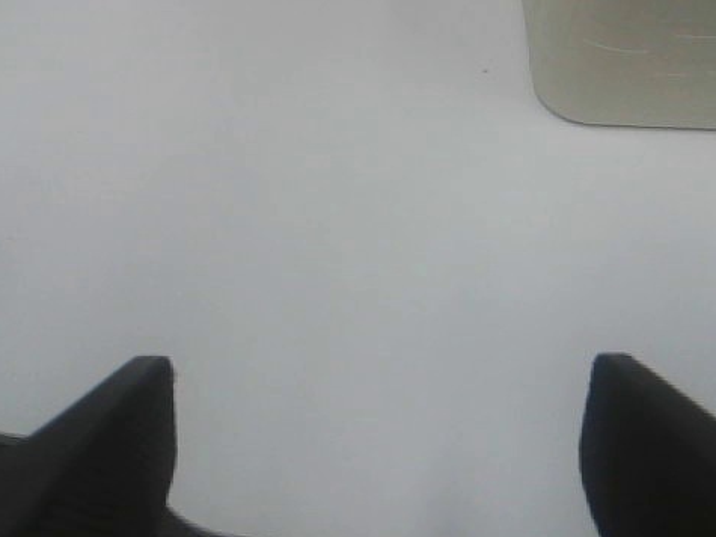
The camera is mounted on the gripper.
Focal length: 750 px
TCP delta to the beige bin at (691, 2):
Right: 14.9cm, up: 3.8cm, forward: 25.5cm.
